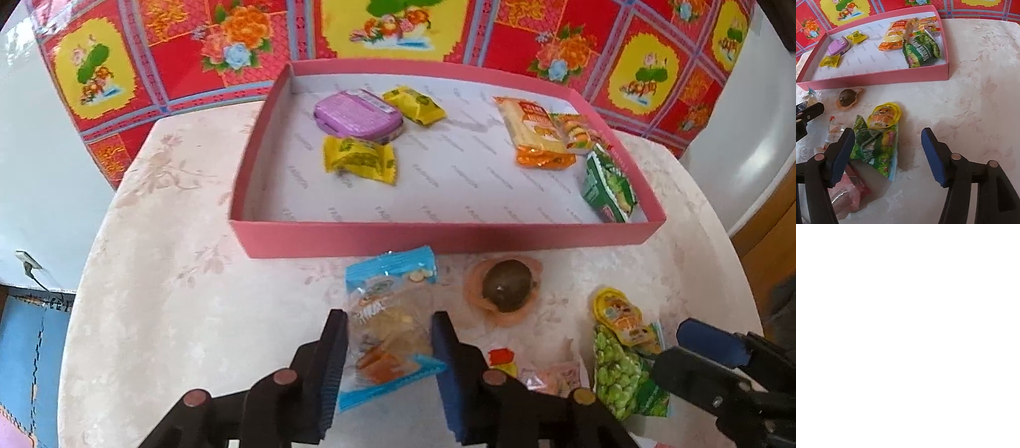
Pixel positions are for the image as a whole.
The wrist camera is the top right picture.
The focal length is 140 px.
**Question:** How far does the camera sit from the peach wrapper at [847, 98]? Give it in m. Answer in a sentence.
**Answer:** It's 0.190m away.

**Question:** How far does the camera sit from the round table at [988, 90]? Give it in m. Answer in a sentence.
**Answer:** It's 0.138m away.

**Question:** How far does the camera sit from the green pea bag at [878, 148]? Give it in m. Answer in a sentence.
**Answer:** It's 0.124m away.

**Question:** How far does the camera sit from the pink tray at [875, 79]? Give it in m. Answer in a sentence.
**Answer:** It's 0.183m away.

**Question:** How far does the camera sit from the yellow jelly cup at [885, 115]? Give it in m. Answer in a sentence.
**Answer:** It's 0.146m away.

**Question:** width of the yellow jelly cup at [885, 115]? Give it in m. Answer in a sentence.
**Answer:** It's about 0.042m across.

